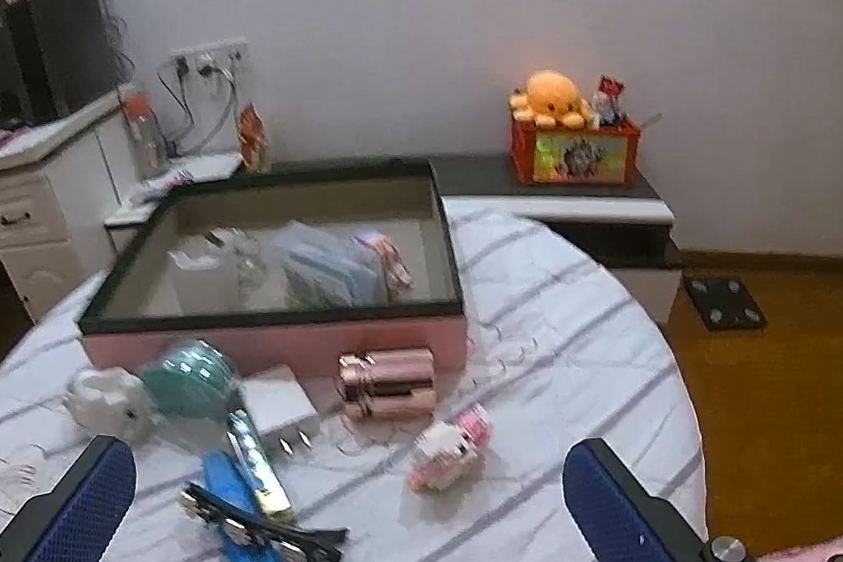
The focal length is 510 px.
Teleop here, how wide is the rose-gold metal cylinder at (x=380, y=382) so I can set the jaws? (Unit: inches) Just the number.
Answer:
1.6
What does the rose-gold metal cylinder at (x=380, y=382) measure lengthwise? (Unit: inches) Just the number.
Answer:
2.2
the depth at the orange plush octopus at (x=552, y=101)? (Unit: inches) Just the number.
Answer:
43.5
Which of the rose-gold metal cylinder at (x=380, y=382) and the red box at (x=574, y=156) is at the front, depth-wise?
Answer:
rose-gold metal cylinder
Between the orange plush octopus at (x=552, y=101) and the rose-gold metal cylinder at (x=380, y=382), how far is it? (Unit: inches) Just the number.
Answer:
42.3
